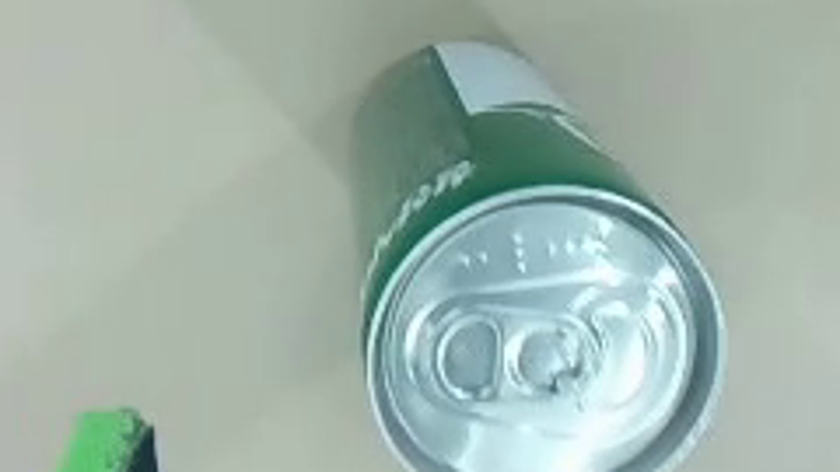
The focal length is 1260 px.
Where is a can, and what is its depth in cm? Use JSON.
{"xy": [544, 333], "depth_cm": 17.2}
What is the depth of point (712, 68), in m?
0.308
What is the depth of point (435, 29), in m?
0.295
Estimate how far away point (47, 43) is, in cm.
28.1
